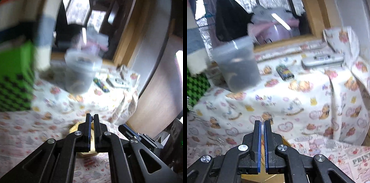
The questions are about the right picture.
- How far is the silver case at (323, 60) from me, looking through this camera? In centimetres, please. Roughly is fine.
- 25 centimetres or so.
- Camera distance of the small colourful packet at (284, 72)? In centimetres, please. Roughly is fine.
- 26 centimetres or so.
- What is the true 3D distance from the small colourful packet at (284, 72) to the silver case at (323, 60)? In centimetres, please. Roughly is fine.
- That's roughly 9 centimetres.
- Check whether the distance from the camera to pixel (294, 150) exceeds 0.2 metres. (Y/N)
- N.
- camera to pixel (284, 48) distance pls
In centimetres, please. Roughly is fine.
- 32 centimetres.
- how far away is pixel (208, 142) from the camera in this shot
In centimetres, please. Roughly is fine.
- The depth is 30 centimetres.
